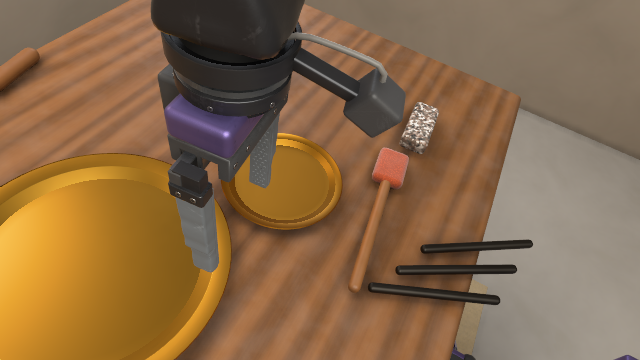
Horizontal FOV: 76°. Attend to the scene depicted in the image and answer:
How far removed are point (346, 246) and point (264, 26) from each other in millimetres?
494

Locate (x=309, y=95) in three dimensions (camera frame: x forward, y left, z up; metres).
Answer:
(0.833, 0.021, 0.172)

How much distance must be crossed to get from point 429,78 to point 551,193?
1283mm

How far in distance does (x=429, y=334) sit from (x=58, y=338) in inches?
18.38

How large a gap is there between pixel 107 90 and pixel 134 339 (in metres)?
0.467

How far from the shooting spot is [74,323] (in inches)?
19.49

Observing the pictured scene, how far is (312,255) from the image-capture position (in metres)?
0.610

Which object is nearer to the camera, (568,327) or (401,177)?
(401,177)

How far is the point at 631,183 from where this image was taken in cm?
202.0

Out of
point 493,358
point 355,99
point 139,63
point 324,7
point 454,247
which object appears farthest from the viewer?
point 324,7

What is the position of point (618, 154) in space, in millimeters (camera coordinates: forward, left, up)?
(2145, -1563, 134)

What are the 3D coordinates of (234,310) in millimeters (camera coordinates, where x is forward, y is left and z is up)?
(541, 113, -172)

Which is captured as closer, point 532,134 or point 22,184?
point 22,184

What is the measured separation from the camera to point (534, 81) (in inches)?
83.61

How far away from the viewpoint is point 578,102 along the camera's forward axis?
6.869 ft

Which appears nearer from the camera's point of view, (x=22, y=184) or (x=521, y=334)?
(x=22, y=184)

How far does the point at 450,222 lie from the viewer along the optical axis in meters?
0.691

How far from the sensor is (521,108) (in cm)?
225.2

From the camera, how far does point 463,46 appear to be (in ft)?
7.121

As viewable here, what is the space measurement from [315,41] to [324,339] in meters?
0.438

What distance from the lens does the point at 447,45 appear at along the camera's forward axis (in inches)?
86.85

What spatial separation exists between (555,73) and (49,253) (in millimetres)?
2244

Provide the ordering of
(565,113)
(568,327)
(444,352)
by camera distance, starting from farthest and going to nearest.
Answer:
(565,113), (568,327), (444,352)
